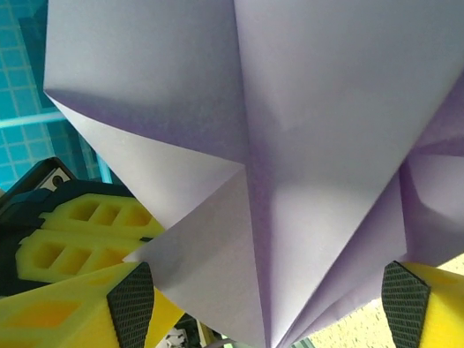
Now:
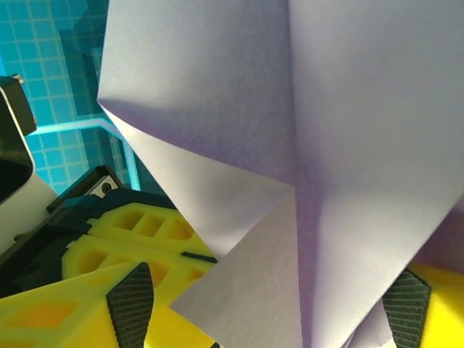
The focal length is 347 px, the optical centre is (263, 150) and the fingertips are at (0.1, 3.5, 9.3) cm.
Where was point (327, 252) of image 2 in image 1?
[278, 227]
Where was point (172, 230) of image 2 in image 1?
[130, 218]
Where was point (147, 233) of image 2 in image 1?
[104, 222]
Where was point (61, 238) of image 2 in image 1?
[12, 234]
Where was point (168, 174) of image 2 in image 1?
[122, 160]
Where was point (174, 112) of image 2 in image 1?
[123, 100]
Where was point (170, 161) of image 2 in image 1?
[123, 147]
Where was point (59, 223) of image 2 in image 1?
[9, 219]
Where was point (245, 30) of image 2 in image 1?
[190, 18]
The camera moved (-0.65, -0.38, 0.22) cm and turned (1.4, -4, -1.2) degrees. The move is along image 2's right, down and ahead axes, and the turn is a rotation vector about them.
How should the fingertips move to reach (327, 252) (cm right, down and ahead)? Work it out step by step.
Match in image 1: (278, 227)
Lens distortion: small
Corrected for the turn = (278, 227) rotated by (-1.4, 4, 1.2) degrees = (301, 237)
Disparity in x = 301 - 327 = -26 px
Pixels from centre = 301 - 263 = 38 px
Depth = (focal length * move right - pixels from centre * move ahead) / disparity = (347 * (-0.65) - 38 * 0.22) / (-26) = (-225.55 - 8.36) / (-26) = -233.91 / (-26) = 9.0 cm
Right of the camera = (x - centre x) * depth / focal length = (327 - 263) * 9.0 / 347 = 1.7 cm
Down from the camera = (y - centre y) * depth / focal length = (252 - 150) * 9.0 / 347 = 2.6 cm
Offset = (right, down, depth) - fingertips = (1.7, 2.6, 9.0) - (0.1, 3.5, 9.3) = (1.6, -0.9, -0.3) cm
Between the fingers? yes
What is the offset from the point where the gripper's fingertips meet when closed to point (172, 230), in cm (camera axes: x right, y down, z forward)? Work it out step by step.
Match in image 1: (130, 218)
Lens distortion: small
Corrected for the turn = (130, 218) rotated by (-1.4, 4, 1.2) degrees = (155, 223)
Disparity in x = 155 - 172 = -17 px
Pixels from centre = 155 - 263 = -108 px
Depth = (focal length * move right - pixels from centre * move ahead) / disparity = (347 * (-0.65) - (-108) * 0.22) / (-17) = (-225.55 - (-23.76)) / (-17) = -201.79 / (-17) = 11.9 cm
Right of the camera = (x - centre x) * depth / focal length = (172 - 263) * 11.9 / 347 = -3.1 cm
Down from the camera = (y - centre y) * depth / focal length = (230 - 150) * 11.9 / 347 = 2.7 cm
Offset = (right, down, depth) - fingertips = (-3.1, 2.7, 11.9) - (0.1, 3.5, 9.3) = (-3.2, -0.8, 2.6) cm
Between the fingers? no
